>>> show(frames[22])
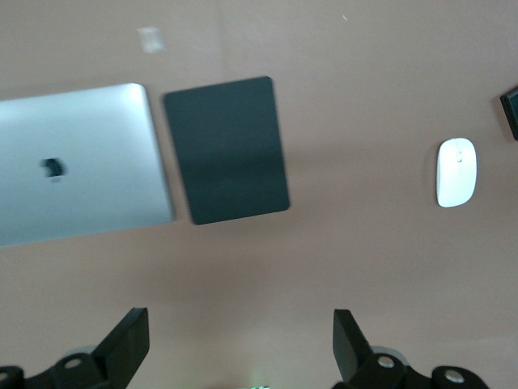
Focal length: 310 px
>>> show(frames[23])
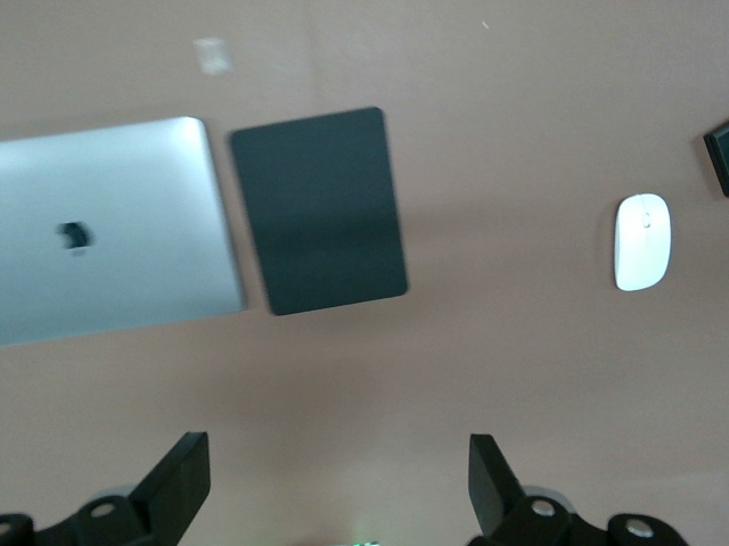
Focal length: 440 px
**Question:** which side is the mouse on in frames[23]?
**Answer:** right

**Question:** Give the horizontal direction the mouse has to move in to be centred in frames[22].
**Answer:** left

